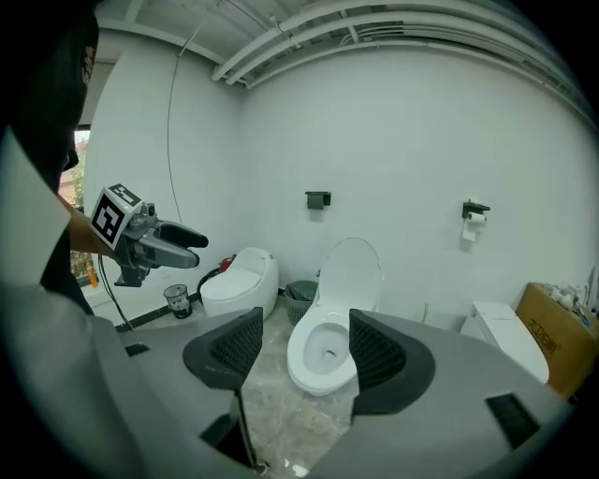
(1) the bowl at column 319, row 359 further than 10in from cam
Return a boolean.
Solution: True
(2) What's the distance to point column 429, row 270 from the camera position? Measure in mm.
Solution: Approx. 797mm.
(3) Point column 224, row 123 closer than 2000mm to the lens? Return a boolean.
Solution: True
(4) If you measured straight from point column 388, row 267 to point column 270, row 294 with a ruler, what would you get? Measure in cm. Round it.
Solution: Approx. 96cm.
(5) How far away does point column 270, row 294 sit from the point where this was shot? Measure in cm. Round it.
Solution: Approx. 111cm.
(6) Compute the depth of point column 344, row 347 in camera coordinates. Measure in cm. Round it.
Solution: Approx. 69cm.
